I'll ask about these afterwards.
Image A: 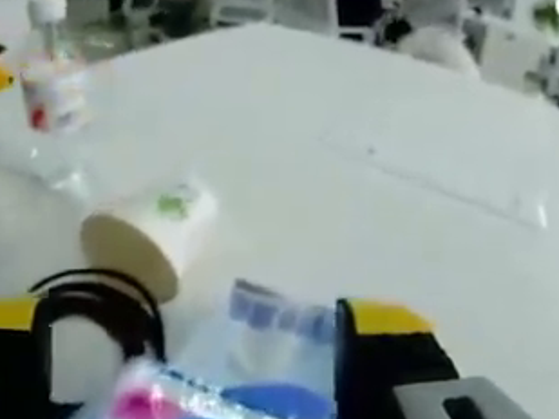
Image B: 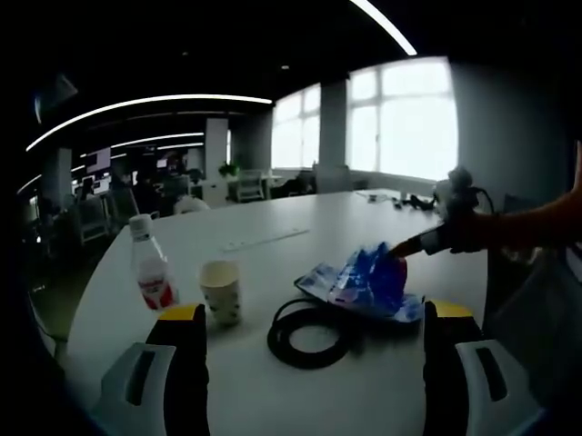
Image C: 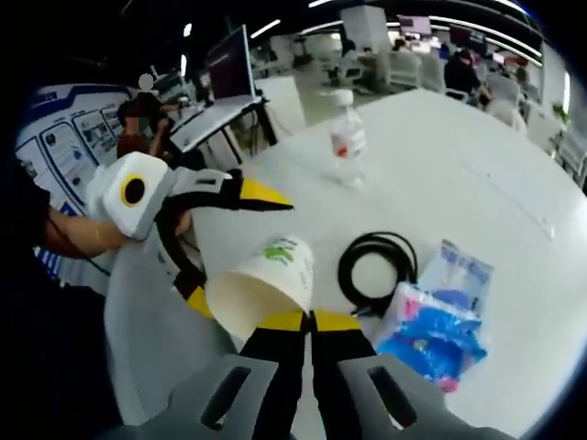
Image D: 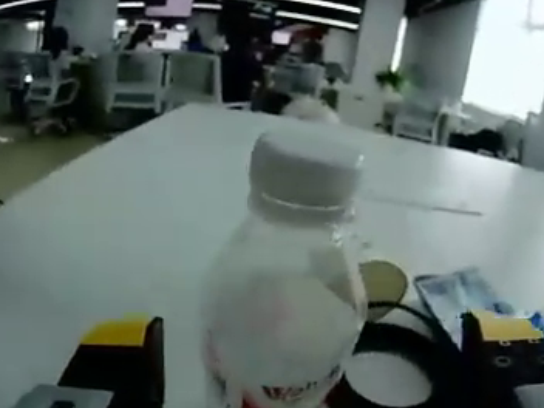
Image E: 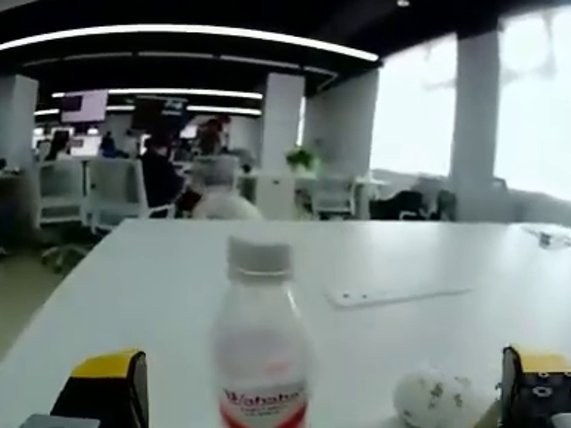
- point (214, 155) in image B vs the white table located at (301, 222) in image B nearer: the white table located at (301, 222) in image B
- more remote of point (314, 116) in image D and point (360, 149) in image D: point (314, 116) in image D
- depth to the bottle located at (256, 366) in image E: 129 mm
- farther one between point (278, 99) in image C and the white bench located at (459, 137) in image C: point (278, 99) in image C
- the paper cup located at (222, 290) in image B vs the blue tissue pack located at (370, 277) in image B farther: the blue tissue pack
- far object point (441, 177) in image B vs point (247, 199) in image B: point (247, 199) in image B
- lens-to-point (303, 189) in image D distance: 84 mm
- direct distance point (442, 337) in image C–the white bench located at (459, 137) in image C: 543 mm
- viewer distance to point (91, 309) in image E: 362 mm
